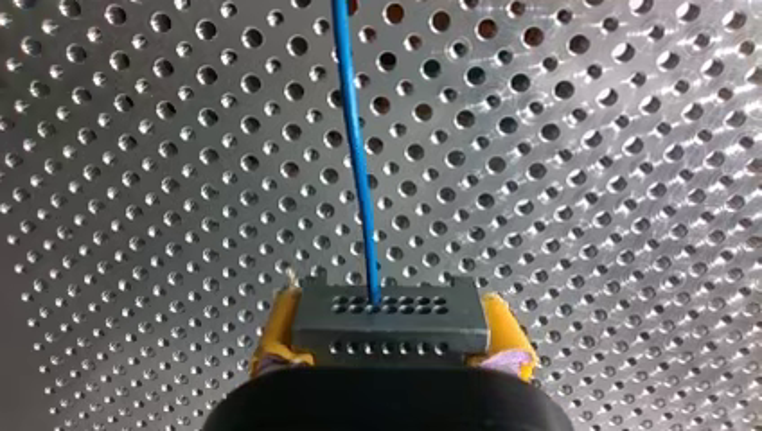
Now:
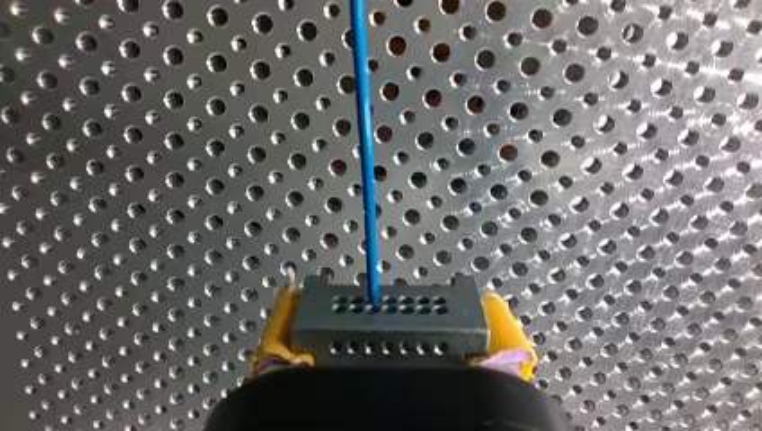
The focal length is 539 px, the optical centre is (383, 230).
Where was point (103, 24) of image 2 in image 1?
out of view
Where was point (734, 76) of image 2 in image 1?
out of view
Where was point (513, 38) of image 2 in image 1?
out of view
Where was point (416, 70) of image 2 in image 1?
out of view
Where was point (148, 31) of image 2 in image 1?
out of view
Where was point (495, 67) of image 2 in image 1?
out of view
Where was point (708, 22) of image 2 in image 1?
out of view
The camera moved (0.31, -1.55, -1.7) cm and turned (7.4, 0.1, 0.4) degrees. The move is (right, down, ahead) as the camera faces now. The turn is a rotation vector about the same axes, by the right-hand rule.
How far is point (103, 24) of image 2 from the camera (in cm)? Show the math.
Match in image 1: out of view, so can't triangulate
Depth by eye: about 24.5 cm
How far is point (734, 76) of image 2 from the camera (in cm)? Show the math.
Match in image 1: out of view, so can't triangulate
Depth by eye: about 24.2 cm
